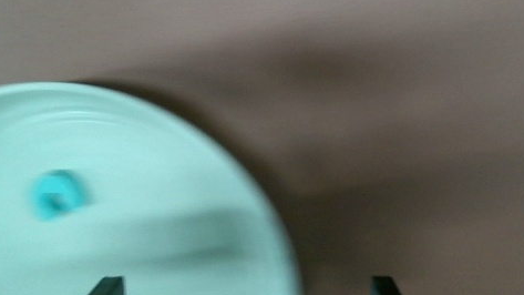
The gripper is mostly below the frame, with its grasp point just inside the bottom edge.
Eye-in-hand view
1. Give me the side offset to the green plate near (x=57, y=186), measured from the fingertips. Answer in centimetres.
left by 9.2
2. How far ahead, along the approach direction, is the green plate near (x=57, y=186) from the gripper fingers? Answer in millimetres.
38
